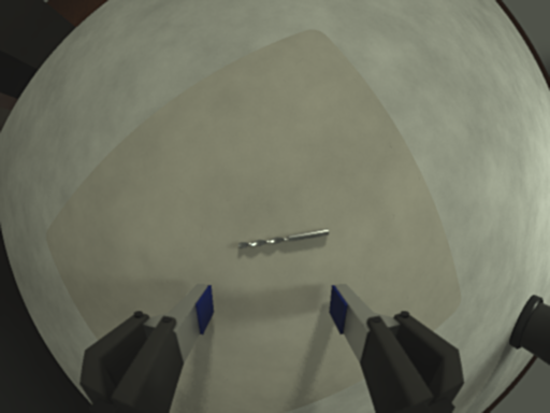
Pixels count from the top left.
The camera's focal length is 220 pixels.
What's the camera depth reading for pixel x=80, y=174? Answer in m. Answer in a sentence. From the viewpoint of this photo, pixel x=80, y=174 is 0.130m away.
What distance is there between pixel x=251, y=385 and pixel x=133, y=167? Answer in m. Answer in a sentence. The vector from pixel x=251, y=385 to pixel x=133, y=167 has a length of 0.195m.
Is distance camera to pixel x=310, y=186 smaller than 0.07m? Nope
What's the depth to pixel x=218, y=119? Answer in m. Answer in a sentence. From the lens, pixel x=218, y=119 is about 0.128m away.
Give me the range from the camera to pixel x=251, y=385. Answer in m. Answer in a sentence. The range from the camera to pixel x=251, y=385 is 0.135m.
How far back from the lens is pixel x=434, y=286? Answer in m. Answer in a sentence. From the look of it, pixel x=434, y=286 is 0.131m from the camera.
